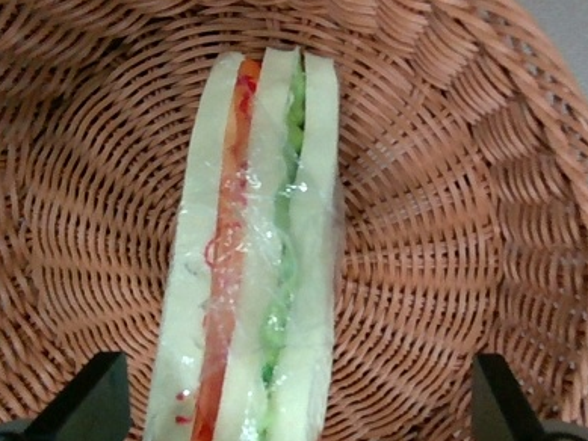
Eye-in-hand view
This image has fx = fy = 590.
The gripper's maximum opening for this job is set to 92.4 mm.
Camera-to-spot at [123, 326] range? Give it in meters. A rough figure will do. 0.28m
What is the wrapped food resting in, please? A woven wicker basket.
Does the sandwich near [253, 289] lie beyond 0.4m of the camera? no
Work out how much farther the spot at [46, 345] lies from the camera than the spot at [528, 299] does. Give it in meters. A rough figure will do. 0.06m
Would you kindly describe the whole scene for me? A sandwich in clear plastic wrap lies in a round, reddish-brown wicker basket. Its white bread is layered with a reddish-orange filling and a green filling. Two dark gripper fingers are visible at the bottom corners, and a bit of grey surface shows at the top right.
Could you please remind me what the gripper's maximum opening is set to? The gripper's maximum opening is set to 92.4 mm.
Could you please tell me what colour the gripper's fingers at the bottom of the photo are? The gripper's fingers are black.
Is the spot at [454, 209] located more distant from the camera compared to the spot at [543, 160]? yes
